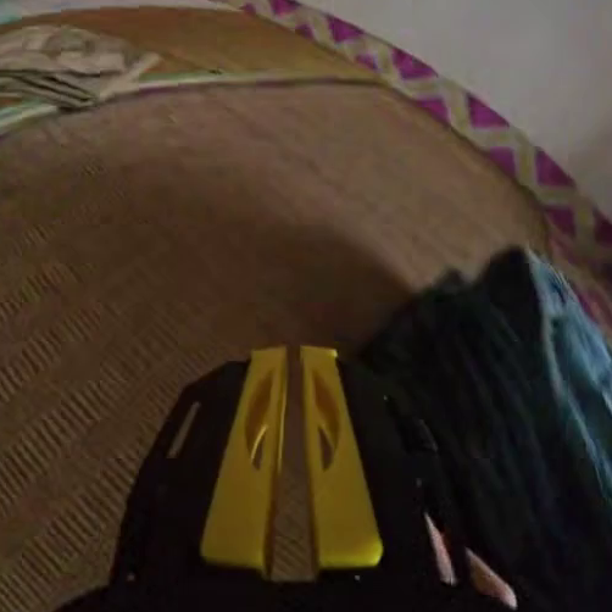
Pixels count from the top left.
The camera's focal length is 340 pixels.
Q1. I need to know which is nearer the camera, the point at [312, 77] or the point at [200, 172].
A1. The point at [200, 172].

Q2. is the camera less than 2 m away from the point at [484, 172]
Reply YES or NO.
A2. YES.

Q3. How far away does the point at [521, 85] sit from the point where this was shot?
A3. Roughly 1.18 m.

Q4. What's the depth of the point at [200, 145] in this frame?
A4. Roughly 0.52 m.

